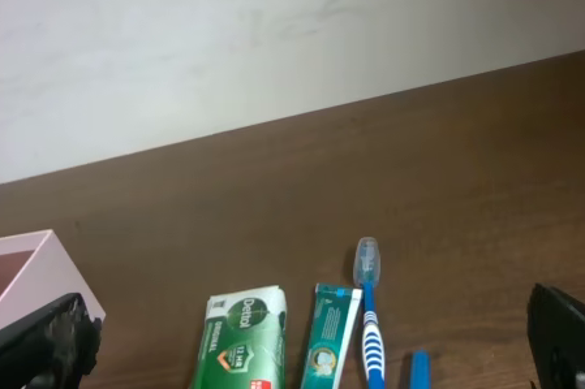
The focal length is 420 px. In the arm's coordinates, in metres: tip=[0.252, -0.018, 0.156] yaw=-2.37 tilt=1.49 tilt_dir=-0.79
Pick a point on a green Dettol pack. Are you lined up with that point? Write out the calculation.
Green Dettol pack: pixel (233, 345)
Spot straight below the gripper: below the image
Offset right in the image ≈ -0.064 m
Offset up in the image ≈ 0.104 m
Image right, in the arm's axes = (cos(yaw), sin(yaw)) = (cos(-2.37), sin(-2.37)) = (-0.717, -0.697)
Image up, in the arm's axes = (-sin(yaw), cos(yaw)) = (0.697, -0.717)
Move = offset right × image right + offset up × image up = -0.064 × (-0.717, -0.697) + 0.104 × (0.697, -0.717) = (0.118, -0.030) m
Goal = tip + move = (0.252, -0.018) + (0.118, -0.030) = (0.370, -0.048) m
Length of the move = √(0.118² + (-0.030)²) = 0.122 m
Lined up (within 0.02 m)? 0.122 ≥ 0.02, so no
